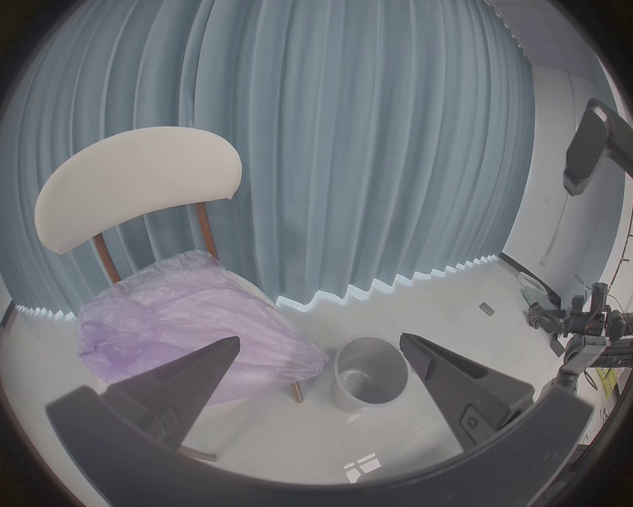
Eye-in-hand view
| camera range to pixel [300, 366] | 20.5 centimetres |
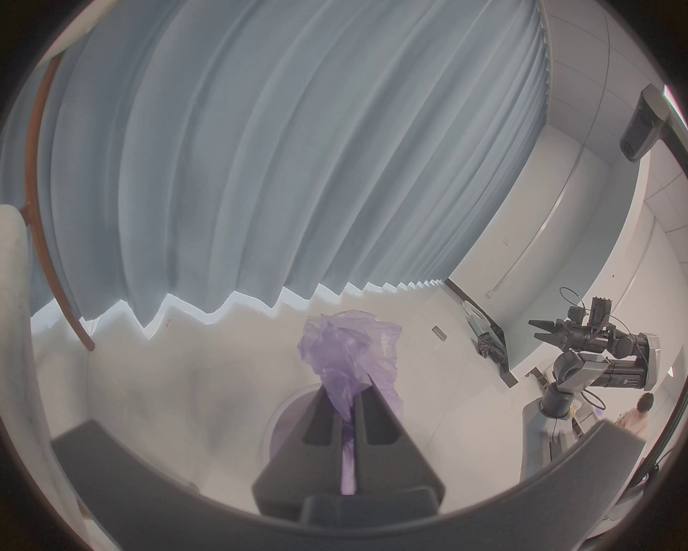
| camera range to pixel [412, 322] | 116.2 centimetres |
